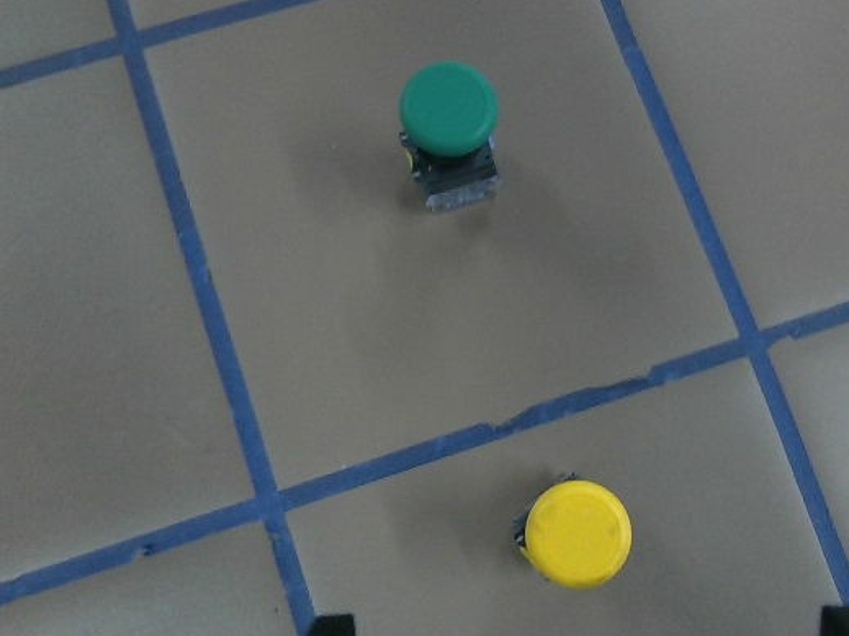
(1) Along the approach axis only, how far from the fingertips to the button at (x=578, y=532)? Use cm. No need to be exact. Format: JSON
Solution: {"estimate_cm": 11}
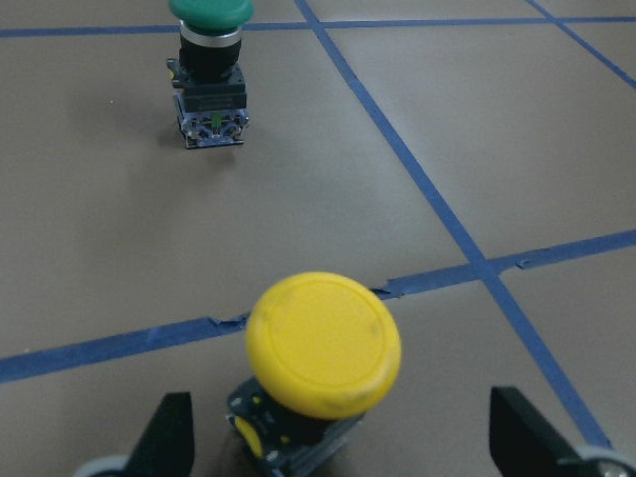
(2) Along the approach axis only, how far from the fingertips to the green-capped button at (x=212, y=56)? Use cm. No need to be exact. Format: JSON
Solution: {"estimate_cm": 8}
